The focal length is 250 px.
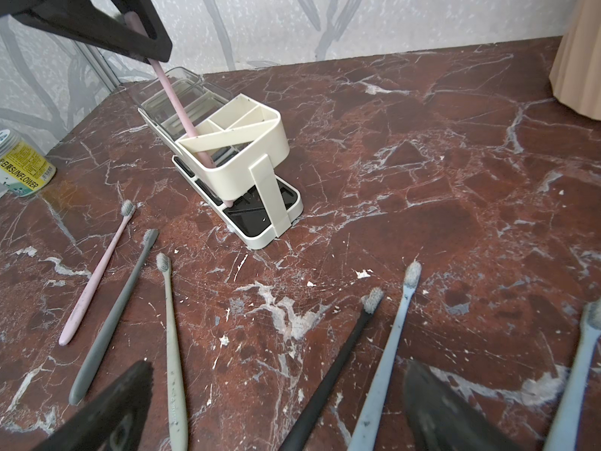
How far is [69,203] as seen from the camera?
396 mm

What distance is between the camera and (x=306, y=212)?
30.0cm

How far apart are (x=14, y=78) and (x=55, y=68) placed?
90 millimetres

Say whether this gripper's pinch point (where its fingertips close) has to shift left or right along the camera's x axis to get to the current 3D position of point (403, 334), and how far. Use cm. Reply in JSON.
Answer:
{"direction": "right", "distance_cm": 9.1}

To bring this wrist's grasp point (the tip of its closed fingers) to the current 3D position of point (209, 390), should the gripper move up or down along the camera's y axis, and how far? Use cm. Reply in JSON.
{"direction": "down", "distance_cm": 8.1}

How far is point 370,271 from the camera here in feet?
0.814

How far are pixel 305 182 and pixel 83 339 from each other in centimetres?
30.5

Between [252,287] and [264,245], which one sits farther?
[264,245]

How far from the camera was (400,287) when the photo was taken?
23.5 cm

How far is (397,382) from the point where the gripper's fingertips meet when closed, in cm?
14.2

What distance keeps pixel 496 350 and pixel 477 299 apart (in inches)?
1.41

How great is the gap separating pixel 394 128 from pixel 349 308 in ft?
0.780

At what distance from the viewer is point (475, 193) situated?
0.909ft

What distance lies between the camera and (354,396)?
0.641 ft

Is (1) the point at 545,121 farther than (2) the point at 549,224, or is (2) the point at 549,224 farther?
(1) the point at 545,121

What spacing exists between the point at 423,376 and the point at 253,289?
19.1 cm

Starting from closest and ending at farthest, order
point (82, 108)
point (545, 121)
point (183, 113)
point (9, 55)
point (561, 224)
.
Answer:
point (183, 113) → point (561, 224) → point (545, 121) → point (9, 55) → point (82, 108)

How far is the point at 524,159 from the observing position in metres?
0.291

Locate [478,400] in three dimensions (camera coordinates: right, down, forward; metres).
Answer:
(0.120, 0.111, 0.186)

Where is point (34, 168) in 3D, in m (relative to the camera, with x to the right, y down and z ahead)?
(-0.496, -0.099, 0.423)

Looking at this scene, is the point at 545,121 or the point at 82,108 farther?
the point at 82,108

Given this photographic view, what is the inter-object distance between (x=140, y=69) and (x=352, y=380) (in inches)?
31.50

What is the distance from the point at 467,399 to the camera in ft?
0.612

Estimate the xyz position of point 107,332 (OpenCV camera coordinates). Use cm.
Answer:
(-20.4, 10.5, 24.7)

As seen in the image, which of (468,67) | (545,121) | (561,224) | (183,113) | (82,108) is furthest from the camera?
(82,108)

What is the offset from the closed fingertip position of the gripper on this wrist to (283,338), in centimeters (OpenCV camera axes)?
(-0.7, 4.3, 13.1)

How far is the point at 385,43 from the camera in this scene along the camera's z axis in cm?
46.9
